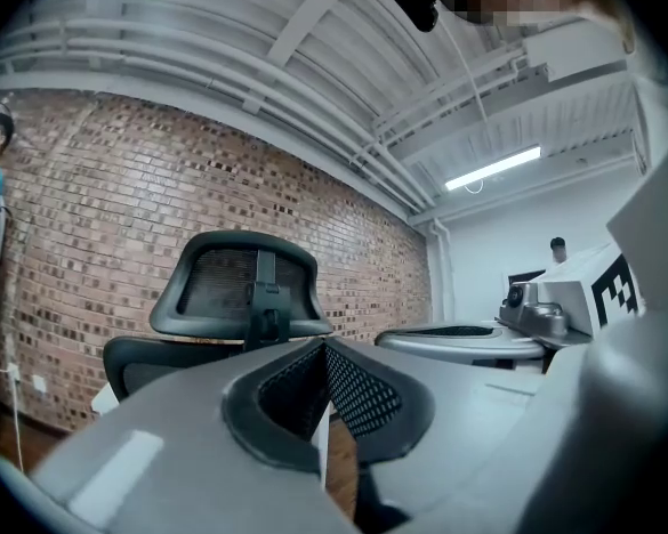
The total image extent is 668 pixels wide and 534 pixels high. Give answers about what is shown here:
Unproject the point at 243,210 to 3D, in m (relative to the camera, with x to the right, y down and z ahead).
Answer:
(-0.604, -0.377, 1.026)

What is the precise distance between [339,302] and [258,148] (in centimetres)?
147.0

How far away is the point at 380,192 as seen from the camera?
7.387 feet

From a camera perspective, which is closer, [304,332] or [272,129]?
[304,332]

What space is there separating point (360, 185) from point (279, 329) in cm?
206.6

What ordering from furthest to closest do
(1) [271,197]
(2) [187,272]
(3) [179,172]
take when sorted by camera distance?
(1) [271,197] > (3) [179,172] > (2) [187,272]

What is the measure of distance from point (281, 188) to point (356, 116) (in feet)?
3.888

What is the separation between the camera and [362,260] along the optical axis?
5.838ft

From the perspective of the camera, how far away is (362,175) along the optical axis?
1.983 metres

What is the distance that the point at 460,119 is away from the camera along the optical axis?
119.3 centimetres

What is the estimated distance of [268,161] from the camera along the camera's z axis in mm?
1186

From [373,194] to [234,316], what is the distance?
7.390ft

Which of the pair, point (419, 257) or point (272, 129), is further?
point (419, 257)

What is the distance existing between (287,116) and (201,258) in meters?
1.466

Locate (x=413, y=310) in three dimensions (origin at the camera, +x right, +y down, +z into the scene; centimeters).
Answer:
(120.5, 67.0, 245.4)

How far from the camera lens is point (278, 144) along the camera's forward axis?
48.91 inches

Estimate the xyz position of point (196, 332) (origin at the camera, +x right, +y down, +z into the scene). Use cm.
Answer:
(-19.5, 9.8, 19.8)

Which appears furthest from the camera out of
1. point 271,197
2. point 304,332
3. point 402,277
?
point 402,277

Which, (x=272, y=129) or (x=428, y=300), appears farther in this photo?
(x=428, y=300)

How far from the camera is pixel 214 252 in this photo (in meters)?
0.256

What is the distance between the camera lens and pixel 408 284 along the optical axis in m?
2.423

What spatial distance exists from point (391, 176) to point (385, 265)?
3.506 feet

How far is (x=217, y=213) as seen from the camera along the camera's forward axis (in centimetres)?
90.8
